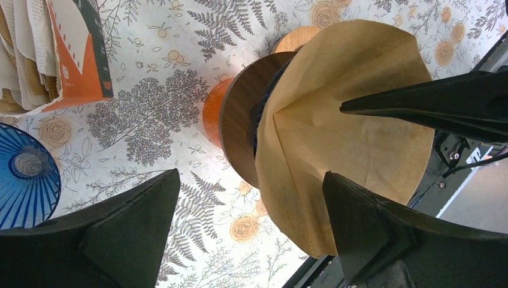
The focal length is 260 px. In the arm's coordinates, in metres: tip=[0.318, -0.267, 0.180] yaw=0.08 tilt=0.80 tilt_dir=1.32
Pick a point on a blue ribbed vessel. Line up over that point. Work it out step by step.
Blue ribbed vessel: at (26, 174)
Going straight down, the gripper lands at: (251, 179)
Offset right in the image ≈ -0.178 m
Offset up in the image ≈ -0.023 m
Image right, in the arm's axes = (cos(yaw), sin(yaw)) = (cos(0.08), sin(0.08)) = (0.997, 0.080)
Image up, in the arm's axes = (-sin(yaw), cos(yaw)) = (-0.080, 0.997)
Move = offset right × image right + offset up × image up = -0.178 × (0.997, 0.080) + (-0.023) × (-0.080, 0.997) = (-0.176, -0.037) m
Goal = tip + move = (0.318, -0.267) + (-0.176, -0.037) = (0.142, -0.304) m
Distance to move = √((-0.176)² + (-0.037)²) = 0.180 m
Lined up before moving (within 0.02 m)? 0.180 ≥ 0.02, so no
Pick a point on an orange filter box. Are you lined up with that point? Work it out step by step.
Orange filter box: at (78, 66)
Going straight down, the gripper lands at: (251, 179)
Offset right in the image ≈ -0.103 m
Offset up in the image ≈ 0.069 m
Image right, in the arm's axes = (cos(yaw), sin(yaw)) = (cos(0.08), sin(0.08)) = (0.997, 0.080)
Image up, in the arm's axes = (-sin(yaw), cos(yaw)) = (-0.080, 0.997)
Move = offset right × image right + offset up × image up = -0.103 × (0.997, 0.080) + 0.069 × (-0.080, 0.997) = (-0.108, 0.061) m
Goal = tip + move = (0.318, -0.267) + (-0.108, 0.061) = (0.210, -0.206) m
Distance to move = √((-0.108)² + 0.061²) = 0.124 m
Lined up (within 0.02 m)? 0.124 ≥ 0.02, so no
